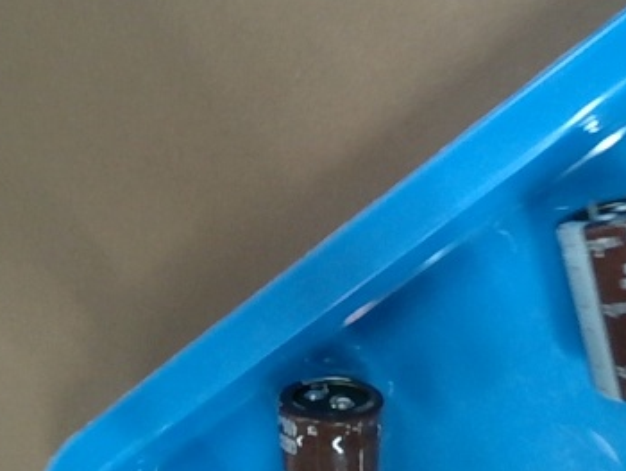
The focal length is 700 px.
<question>What's the distance from my viewpoint to the point at (x=474, y=29)?</question>
<answer>approximately 18.2 cm</answer>
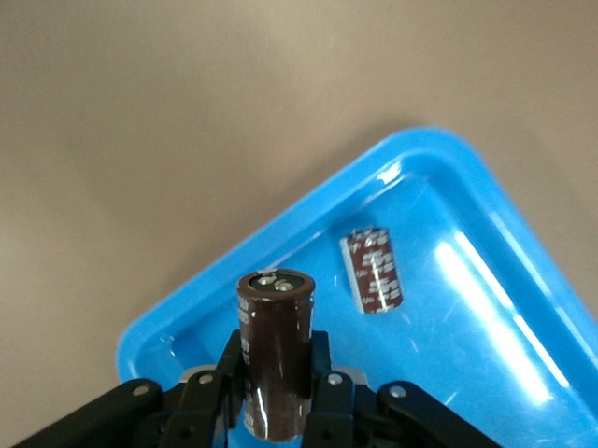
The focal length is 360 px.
<question>What's the distance from my viewpoint to the point at (x=309, y=105)?</question>
<answer>approximately 23.1 cm</answer>
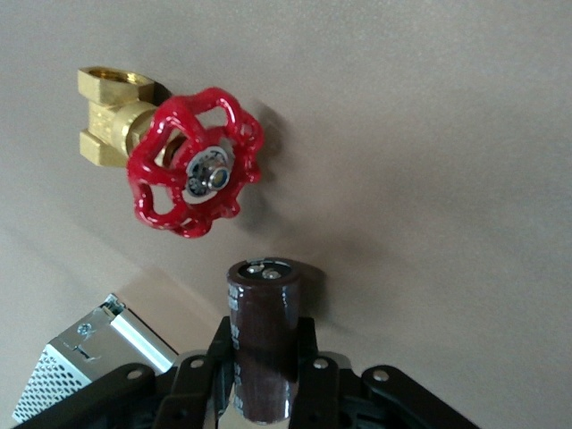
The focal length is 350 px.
<question>What's the distance from my viewpoint to the point at (x=338, y=188)?</question>
<answer>approximately 13.0 cm</answer>
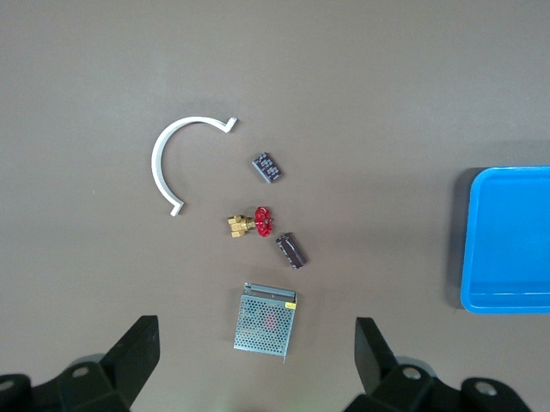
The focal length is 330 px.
<question>What's the distance from my viewpoint to the point at (x=427, y=198)?</question>
<answer>approximately 58.7 cm</answer>
